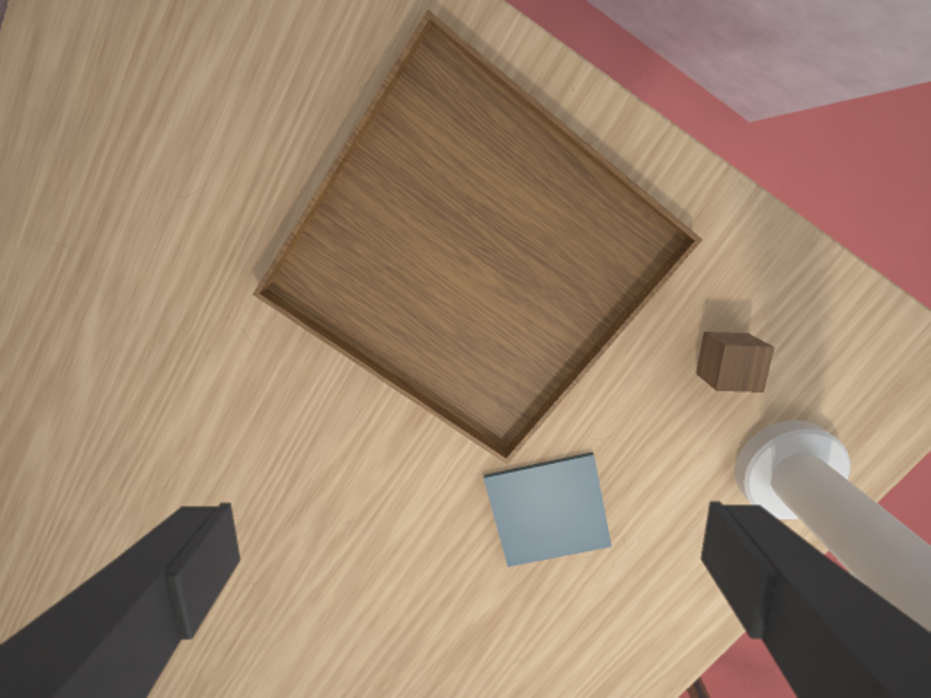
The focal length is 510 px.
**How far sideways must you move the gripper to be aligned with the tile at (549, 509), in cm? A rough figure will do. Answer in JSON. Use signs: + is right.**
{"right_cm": 7}

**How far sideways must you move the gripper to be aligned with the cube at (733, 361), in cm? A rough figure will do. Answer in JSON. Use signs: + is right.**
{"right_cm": 20}

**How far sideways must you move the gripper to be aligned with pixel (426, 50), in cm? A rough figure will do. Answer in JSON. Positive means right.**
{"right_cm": -3}

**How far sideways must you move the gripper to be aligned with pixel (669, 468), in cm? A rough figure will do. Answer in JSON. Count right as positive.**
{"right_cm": 18}

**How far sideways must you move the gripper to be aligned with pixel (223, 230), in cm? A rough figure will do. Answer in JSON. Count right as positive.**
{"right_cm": -19}

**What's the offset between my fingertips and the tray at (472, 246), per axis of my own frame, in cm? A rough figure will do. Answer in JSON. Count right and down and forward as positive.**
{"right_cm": 0, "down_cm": -2, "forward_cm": 31}

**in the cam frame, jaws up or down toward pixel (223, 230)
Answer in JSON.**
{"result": "up"}

